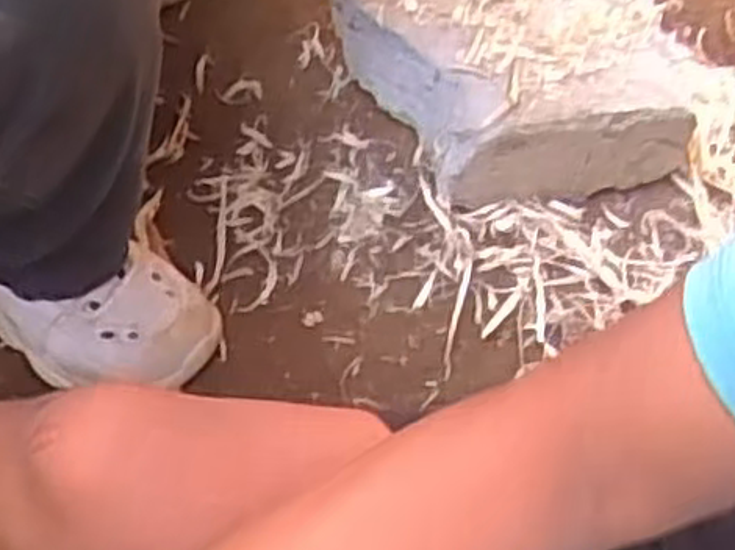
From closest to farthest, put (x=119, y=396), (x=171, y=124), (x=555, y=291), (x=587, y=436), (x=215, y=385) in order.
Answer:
(x=587, y=436), (x=119, y=396), (x=555, y=291), (x=215, y=385), (x=171, y=124)

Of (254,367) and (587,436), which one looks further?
(254,367)

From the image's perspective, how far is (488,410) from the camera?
38.1 cm

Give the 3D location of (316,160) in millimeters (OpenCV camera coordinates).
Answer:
(-39, -87, 833)

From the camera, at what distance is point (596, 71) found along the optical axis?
711 millimetres

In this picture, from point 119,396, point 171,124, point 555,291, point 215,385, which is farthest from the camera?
point 171,124

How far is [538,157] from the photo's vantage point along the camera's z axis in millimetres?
705

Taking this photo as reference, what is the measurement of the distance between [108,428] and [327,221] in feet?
1.32

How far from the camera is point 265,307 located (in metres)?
0.78

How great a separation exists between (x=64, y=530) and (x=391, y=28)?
0.46 metres

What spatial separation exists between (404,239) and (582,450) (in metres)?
0.39

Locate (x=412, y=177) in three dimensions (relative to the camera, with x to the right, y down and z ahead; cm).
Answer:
(3.1, -6.9, 77.3)

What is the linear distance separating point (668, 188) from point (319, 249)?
0.801 ft

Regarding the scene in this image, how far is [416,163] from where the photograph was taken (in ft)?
2.46

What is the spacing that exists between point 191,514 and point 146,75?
0.21 metres

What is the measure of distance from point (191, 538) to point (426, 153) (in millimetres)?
406

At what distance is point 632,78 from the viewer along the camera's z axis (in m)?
0.72

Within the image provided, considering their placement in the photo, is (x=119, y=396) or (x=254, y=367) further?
(x=254, y=367)

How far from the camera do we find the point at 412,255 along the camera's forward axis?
2.430 feet

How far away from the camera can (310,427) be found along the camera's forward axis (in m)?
0.45

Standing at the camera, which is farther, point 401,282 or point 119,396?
point 401,282

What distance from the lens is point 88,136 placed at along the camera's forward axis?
510 millimetres

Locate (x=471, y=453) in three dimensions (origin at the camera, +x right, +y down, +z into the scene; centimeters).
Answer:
(3.6, 6.1, 36.9)
